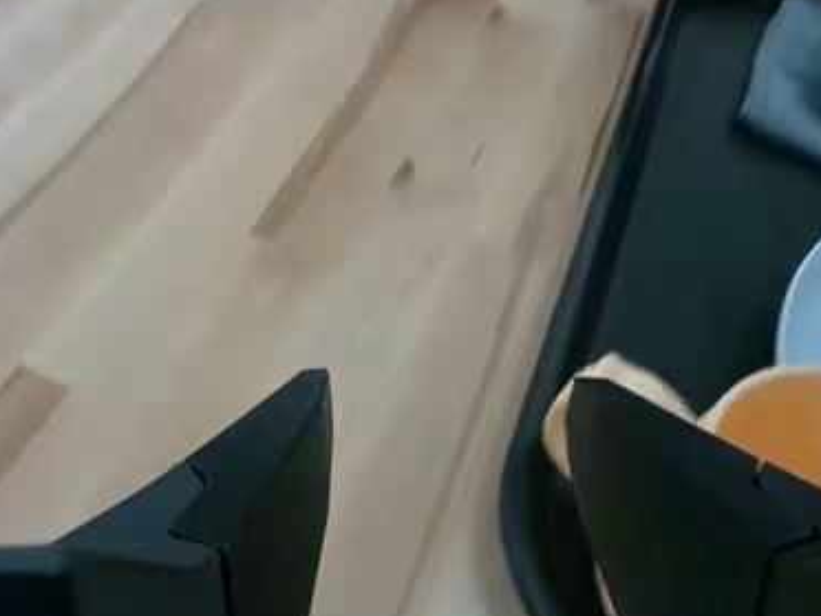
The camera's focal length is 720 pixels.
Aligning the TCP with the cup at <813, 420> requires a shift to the right.
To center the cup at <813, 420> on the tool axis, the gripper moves 11 cm right and 5 cm down.
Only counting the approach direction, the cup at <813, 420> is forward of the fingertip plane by 8 cm.
